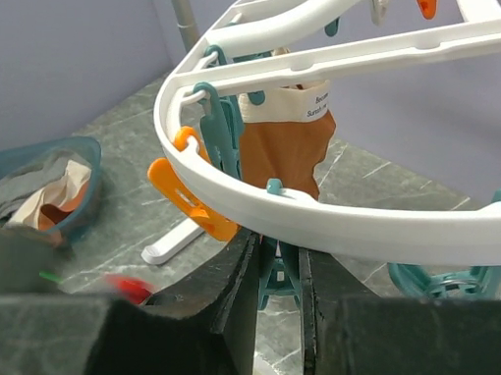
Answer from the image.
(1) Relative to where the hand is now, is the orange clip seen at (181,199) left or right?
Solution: Left.
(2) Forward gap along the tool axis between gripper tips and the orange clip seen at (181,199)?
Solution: 2.6 cm.
